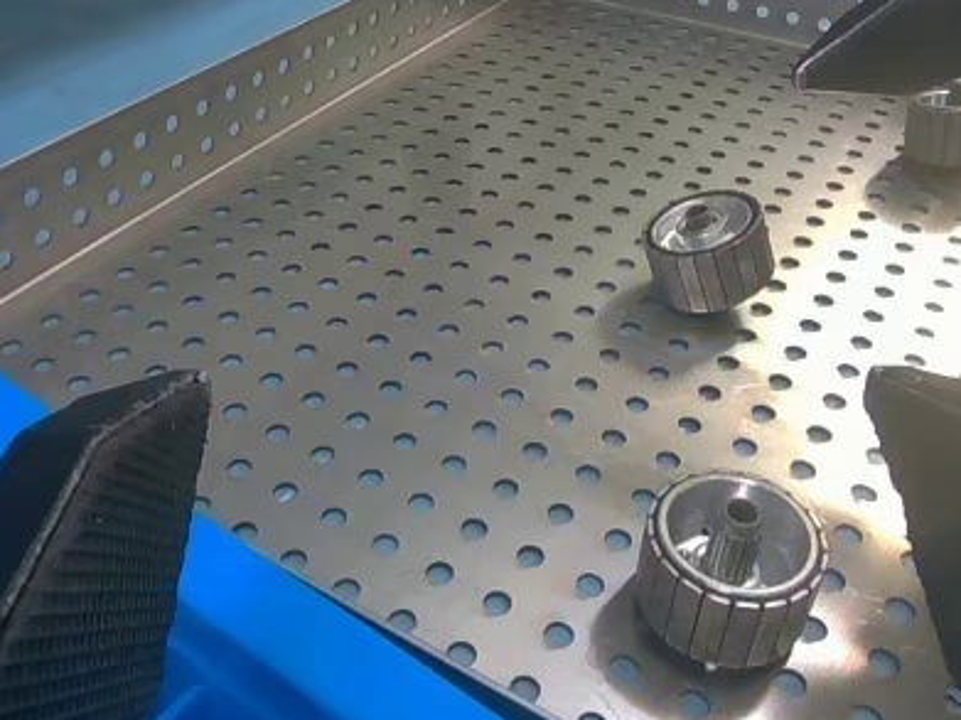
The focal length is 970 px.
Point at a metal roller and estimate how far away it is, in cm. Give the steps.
Location: (731, 571)
Edges: (705, 664), (752, 478)
Size in pixels = √((752 − 705)² + (664 − 478)²) = 192 px
Physical size ≈ 4.0 cm
Distance = focal length × physical size ÷ size in pixels = 970 × 4.0 ÷ 192 = 20.2 cm
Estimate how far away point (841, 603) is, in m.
0.209
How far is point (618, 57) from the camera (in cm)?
44.9
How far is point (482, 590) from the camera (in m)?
0.212
